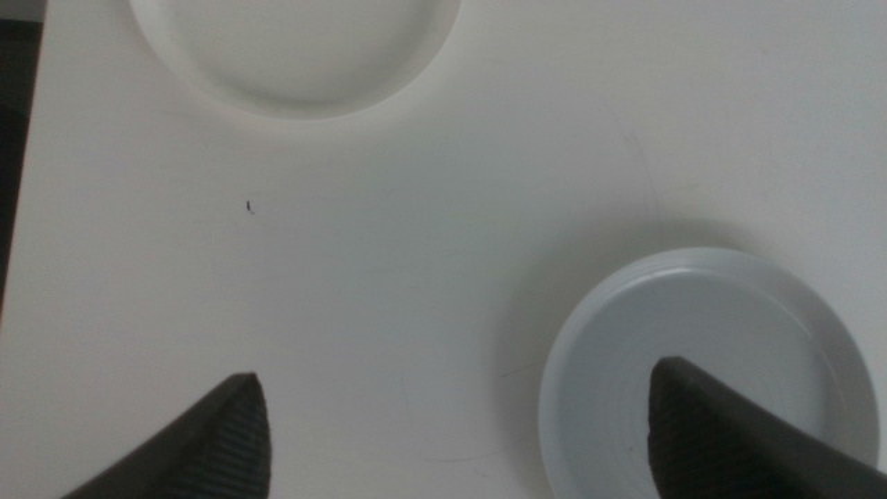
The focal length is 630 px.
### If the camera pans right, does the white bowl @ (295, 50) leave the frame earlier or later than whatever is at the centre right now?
earlier

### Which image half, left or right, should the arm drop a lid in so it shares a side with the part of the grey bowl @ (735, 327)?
right

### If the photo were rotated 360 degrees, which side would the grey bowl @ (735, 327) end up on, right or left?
right

